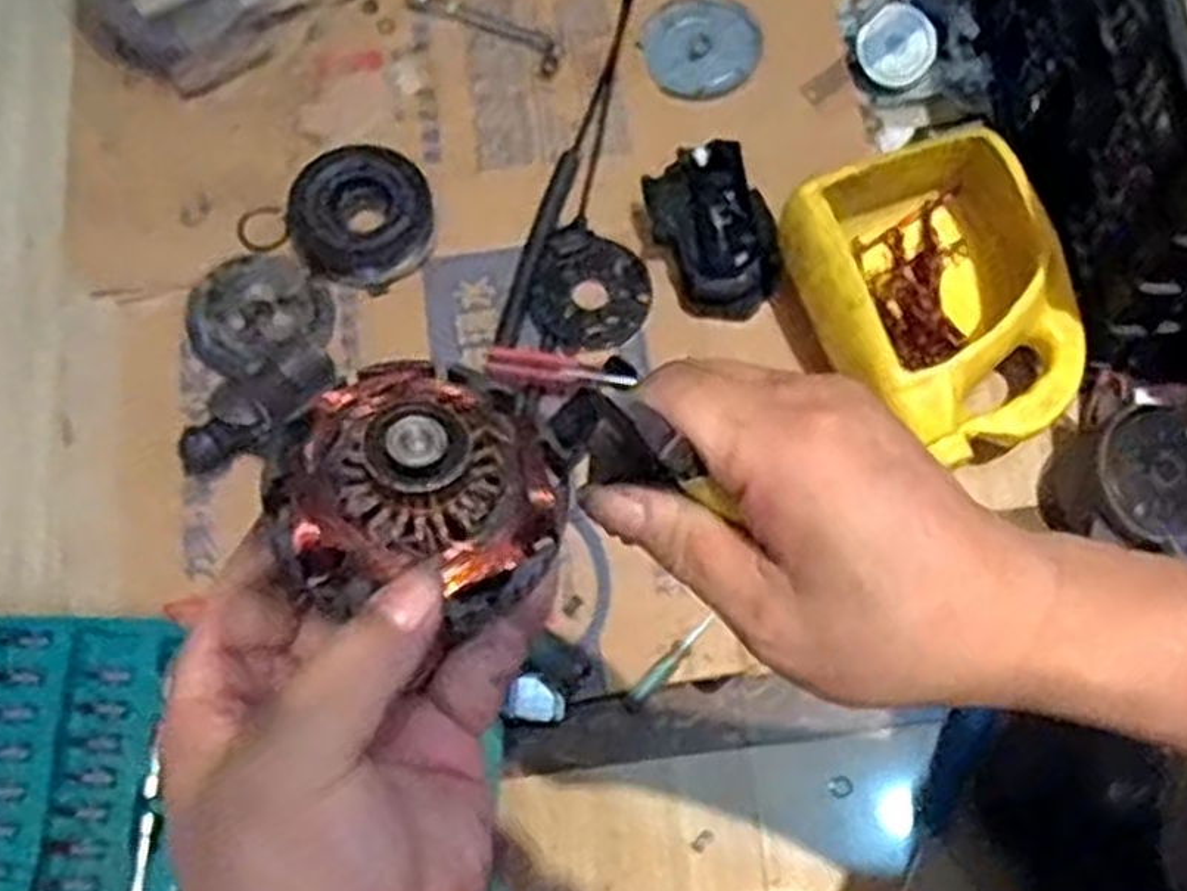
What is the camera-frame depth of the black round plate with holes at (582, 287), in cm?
85.6
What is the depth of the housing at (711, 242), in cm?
85.3
